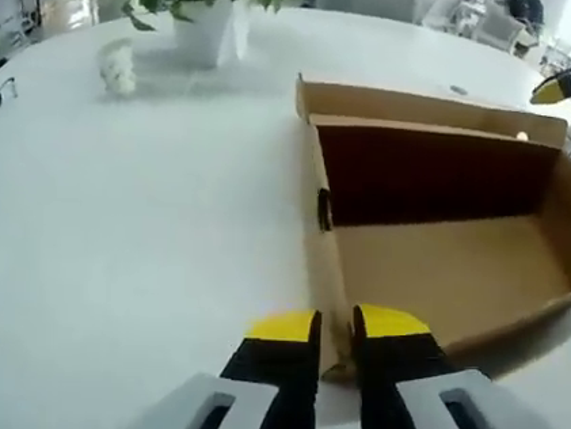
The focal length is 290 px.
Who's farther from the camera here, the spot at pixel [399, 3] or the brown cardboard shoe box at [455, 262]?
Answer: the spot at pixel [399, 3]
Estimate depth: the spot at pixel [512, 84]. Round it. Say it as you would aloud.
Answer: fifty-four centimetres
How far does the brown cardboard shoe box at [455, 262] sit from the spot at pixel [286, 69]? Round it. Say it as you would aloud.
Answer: forty centimetres
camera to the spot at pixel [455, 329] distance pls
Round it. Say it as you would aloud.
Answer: eighteen centimetres
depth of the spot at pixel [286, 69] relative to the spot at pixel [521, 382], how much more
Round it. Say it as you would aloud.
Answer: thirty centimetres
